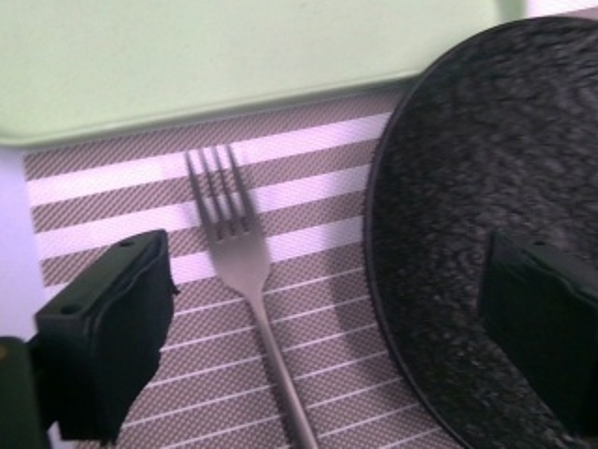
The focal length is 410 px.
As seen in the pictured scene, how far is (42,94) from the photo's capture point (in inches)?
6.64

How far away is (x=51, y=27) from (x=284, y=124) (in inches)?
4.32

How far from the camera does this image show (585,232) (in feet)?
0.64

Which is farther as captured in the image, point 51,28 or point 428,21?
point 428,21

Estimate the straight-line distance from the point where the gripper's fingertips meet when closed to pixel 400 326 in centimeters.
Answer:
7.0

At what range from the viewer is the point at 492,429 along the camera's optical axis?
16.5cm

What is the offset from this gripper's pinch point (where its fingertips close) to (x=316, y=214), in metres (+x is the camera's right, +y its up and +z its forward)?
(0.001, 0.011, 0.071)

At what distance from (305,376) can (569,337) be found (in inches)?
4.76

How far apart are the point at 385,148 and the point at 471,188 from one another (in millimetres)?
48

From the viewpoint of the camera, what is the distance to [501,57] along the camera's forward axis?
7.37 inches

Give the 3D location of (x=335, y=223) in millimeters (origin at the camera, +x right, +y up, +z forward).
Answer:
(16, 0, 185)

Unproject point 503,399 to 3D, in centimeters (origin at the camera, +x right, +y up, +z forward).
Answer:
(8.6, -7.3, 17.1)

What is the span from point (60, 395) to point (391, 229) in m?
0.13

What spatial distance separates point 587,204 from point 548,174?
24 millimetres

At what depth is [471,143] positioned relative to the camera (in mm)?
186

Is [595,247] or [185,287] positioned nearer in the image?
[185,287]

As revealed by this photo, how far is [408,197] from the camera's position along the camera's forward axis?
17.3 centimetres

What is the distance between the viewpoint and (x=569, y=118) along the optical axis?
19.7 centimetres

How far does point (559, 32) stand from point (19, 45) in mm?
243

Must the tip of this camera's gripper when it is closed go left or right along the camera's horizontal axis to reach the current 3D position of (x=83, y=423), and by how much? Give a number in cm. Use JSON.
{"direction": "left", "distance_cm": 4.3}

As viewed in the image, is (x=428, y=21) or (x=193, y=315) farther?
(x=428, y=21)

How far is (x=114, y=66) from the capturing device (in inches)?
6.91

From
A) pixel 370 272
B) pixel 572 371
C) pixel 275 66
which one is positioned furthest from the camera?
pixel 275 66

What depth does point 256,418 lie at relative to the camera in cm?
16.9

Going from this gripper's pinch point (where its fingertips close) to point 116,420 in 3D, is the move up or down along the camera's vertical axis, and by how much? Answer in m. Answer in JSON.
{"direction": "down", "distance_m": 0.028}

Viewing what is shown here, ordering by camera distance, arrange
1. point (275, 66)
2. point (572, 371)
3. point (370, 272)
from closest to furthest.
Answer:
point (572, 371)
point (370, 272)
point (275, 66)

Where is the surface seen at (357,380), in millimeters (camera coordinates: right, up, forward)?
(26, -68, 178)
